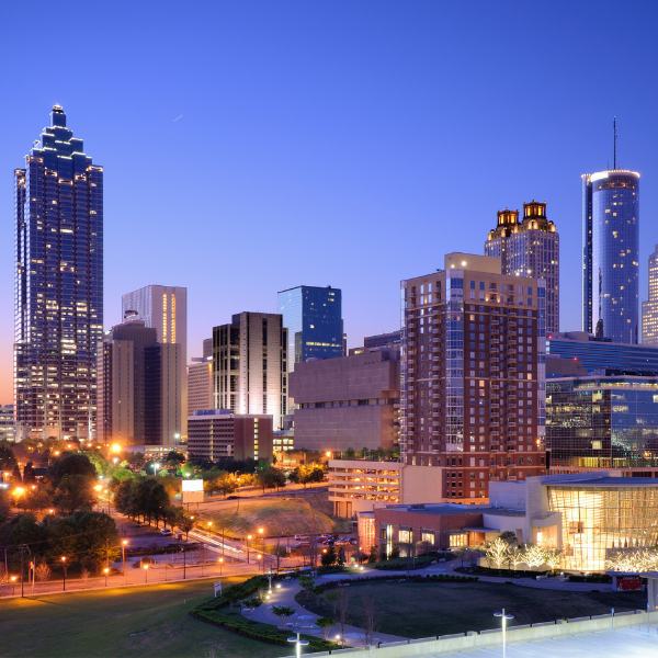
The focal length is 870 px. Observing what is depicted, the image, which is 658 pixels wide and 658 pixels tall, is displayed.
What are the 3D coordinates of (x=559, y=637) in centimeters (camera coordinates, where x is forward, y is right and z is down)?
(5897, 1561, 2088)

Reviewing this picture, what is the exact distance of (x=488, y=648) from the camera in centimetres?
5578

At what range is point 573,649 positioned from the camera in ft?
185

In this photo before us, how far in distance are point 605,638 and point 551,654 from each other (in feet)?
20.3

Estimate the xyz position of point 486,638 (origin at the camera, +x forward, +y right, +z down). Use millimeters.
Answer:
(56562, 10209, 20098)

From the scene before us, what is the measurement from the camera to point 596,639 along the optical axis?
193 ft

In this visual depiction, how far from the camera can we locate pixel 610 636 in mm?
59750

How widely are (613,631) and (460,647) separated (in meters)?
13.3

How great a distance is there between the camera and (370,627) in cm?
7975

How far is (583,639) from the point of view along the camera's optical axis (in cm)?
5878

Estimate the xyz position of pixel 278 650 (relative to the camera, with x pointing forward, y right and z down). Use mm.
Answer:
(75812, -4434, 27987)

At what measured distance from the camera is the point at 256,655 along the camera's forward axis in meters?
75.4

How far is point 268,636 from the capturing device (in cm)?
7906

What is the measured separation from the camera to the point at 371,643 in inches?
2980
